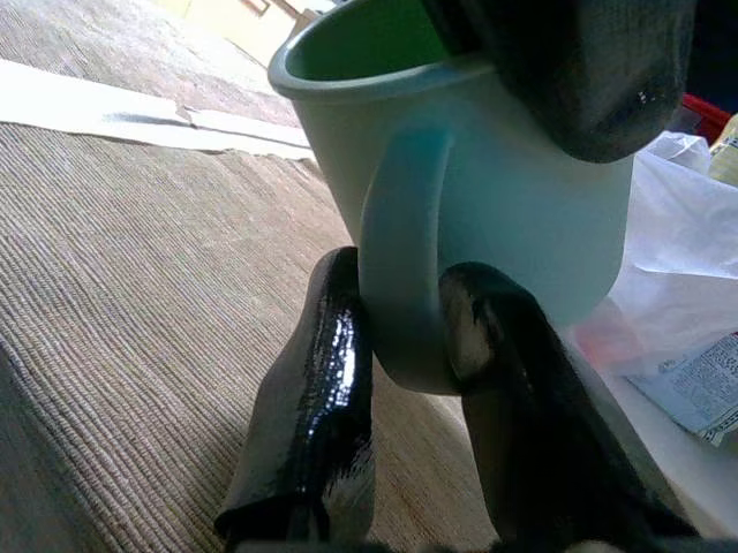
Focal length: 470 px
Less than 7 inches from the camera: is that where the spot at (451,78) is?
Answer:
Yes.
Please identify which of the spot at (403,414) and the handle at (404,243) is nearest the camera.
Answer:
The handle at (404,243).
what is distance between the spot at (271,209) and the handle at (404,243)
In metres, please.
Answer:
0.136 metres.
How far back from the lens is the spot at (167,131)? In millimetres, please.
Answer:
201 millimetres.
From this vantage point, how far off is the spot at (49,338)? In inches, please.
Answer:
3.6 inches.
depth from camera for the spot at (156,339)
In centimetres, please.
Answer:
10.8 centimetres.
